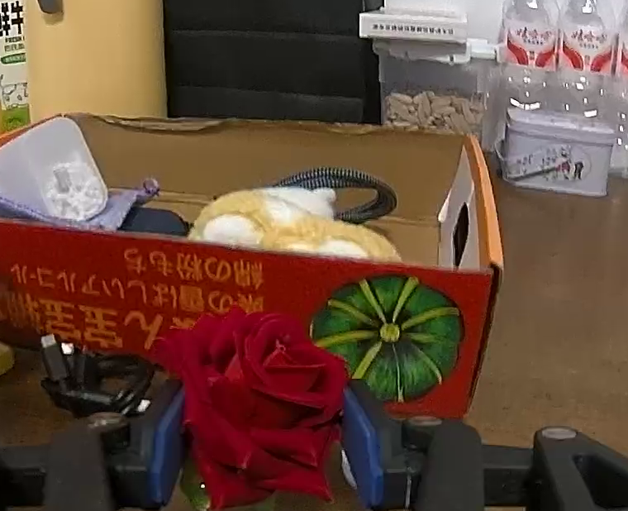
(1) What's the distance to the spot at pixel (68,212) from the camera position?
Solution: Roughly 34 centimeters from the viewpoint.
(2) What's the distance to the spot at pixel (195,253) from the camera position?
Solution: Roughly 23 centimeters from the viewpoint.
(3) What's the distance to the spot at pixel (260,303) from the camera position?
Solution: Roughly 24 centimeters from the viewpoint.
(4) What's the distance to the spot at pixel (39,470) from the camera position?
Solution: Roughly 9 centimeters from the viewpoint.
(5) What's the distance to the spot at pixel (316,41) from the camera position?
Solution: Roughly 58 centimeters from the viewpoint.
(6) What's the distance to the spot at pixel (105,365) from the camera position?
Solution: Roughly 26 centimeters from the viewpoint.
